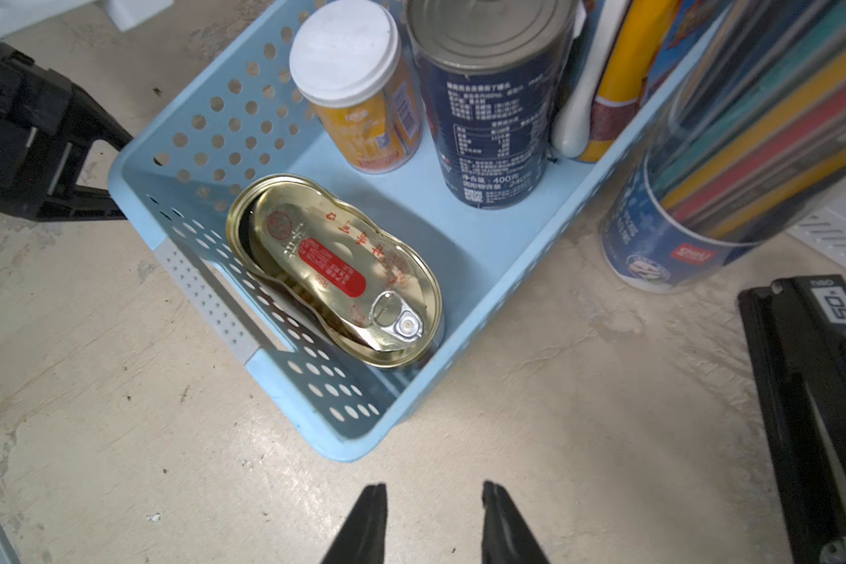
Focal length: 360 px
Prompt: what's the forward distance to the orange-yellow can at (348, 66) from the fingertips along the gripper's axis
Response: 18.2 cm

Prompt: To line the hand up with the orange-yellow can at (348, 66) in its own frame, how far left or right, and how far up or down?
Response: Left by 5.1 cm; up by 11.3 cm

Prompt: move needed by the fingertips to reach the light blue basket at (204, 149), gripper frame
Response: Left by 15.6 cm; up by 7.0 cm; forward by 19.5 cm

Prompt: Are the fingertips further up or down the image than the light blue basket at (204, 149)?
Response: Down

